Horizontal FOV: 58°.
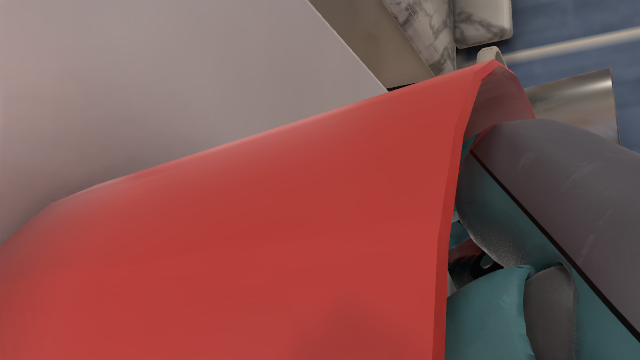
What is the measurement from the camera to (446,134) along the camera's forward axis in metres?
0.091

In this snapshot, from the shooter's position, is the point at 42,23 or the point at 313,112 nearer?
the point at 42,23

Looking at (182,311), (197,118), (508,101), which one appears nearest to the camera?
(182,311)

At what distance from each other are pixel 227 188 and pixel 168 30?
5.31 inches

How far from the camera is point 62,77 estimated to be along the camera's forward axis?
183 millimetres

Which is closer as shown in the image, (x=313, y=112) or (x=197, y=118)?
(x=197, y=118)

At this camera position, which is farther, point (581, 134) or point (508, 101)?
point (508, 101)

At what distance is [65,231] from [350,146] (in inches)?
3.17

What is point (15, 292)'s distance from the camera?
13.4 centimetres

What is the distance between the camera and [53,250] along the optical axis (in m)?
0.139

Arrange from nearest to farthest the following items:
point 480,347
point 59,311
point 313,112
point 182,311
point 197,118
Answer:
point 480,347 → point 182,311 → point 59,311 → point 197,118 → point 313,112

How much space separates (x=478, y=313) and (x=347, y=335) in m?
0.019

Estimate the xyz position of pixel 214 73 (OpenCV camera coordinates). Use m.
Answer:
(-0.046, -0.046, 0.252)

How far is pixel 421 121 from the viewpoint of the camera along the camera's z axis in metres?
0.100

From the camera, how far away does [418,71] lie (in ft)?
2.144

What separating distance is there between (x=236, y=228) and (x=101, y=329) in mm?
33

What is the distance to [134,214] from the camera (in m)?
0.129

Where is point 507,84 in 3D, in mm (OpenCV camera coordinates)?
(48, -24, 148)

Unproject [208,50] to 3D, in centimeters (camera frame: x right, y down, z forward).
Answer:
(-4.8, -5.6, 25.0)

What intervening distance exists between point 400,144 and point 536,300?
32 mm

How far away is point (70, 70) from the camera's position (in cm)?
18.6

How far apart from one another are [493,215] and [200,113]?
0.162 m

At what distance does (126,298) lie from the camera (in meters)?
0.110
